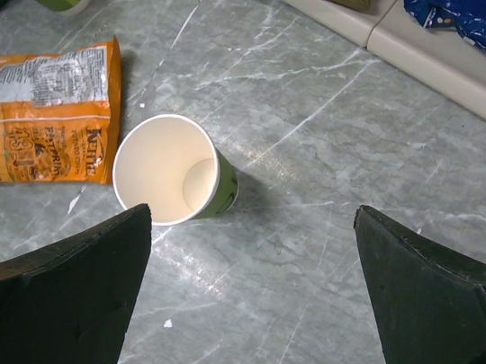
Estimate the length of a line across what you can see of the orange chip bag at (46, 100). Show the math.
Real span ≈ 14.9 cm
Edges: (46, 55), (46, 181)
Span in pixels = 181 − 55 = 126 px
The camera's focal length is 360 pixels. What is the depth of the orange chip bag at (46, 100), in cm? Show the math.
Depth = focal length × real span ÷ span in pixels = 360 × 14.9 ÷ 126 = 42.6 cm
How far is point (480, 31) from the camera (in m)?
0.290
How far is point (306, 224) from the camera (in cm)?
35.2
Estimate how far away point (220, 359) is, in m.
0.344
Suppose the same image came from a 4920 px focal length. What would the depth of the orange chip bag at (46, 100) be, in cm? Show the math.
Depth = focal length × real span ÷ span in pixels = 4920 × 14.9 ÷ 126 = 581.8 cm
